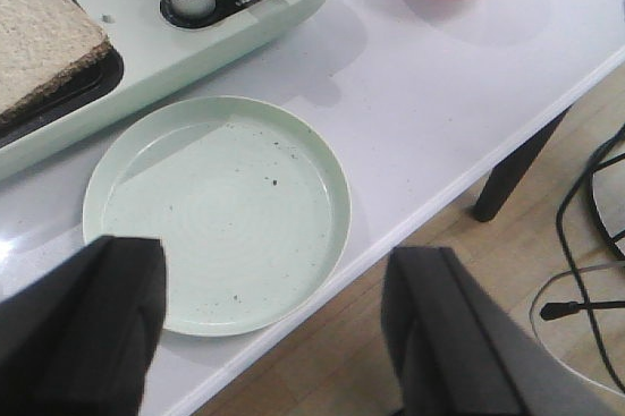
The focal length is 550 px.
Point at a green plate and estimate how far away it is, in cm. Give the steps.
Position in the image: (228, 179)
Opposite edges: (141, 120), (304, 299)
Size in pixels = √((304 − 141)² + (299 − 120)²) = 242 px
Physical size ≈ 17.9 cm
Distance = focal length × physical size / size in pixels = 550 × 17.9 / 242 = 40.7 cm
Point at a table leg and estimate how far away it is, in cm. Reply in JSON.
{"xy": [511, 170], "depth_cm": 105.6}
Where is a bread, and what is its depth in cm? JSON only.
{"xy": [1, 37], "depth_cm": 38.2}
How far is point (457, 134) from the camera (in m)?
0.455
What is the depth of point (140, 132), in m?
0.419
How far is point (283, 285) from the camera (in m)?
0.373
